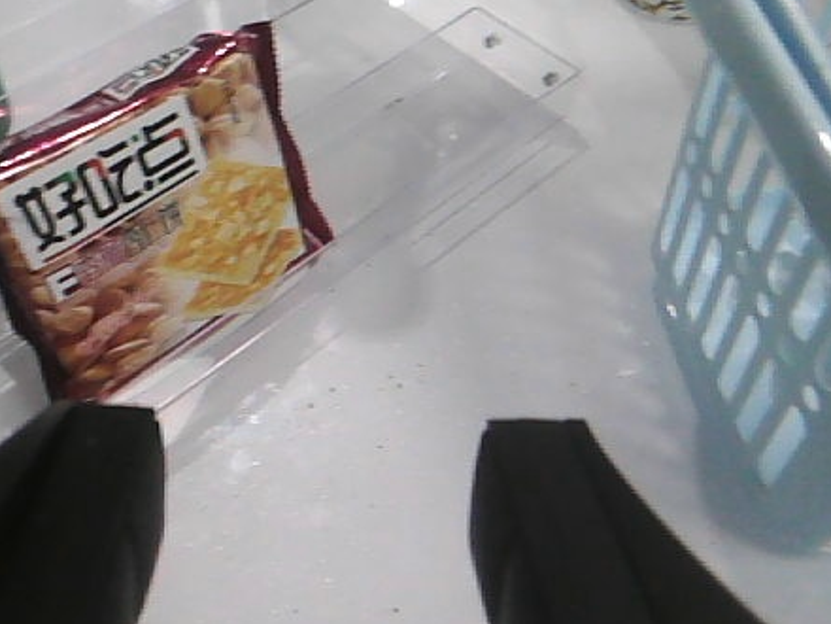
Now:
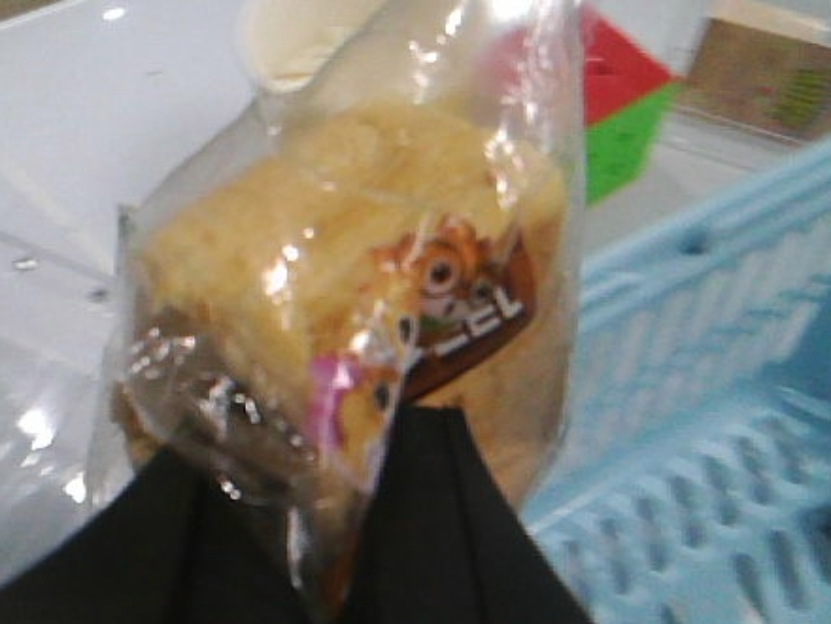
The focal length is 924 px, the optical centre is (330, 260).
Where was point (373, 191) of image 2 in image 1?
out of view
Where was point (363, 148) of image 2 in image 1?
out of view
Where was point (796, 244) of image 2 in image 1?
out of view
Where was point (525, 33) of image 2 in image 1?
out of view
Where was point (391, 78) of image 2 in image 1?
out of view
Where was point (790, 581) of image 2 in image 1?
out of view
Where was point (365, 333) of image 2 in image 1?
out of view
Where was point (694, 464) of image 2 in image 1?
out of view
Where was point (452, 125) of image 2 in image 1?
out of view
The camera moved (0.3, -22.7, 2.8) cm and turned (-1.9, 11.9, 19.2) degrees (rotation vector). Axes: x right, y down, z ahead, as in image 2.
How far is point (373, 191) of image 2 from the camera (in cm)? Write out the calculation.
In image 1: out of view, so can't triangulate
Depth ≈ 11.0 cm
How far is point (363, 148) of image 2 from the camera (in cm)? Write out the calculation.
In image 1: out of view, so can't triangulate
Depth ≈ 11.5 cm
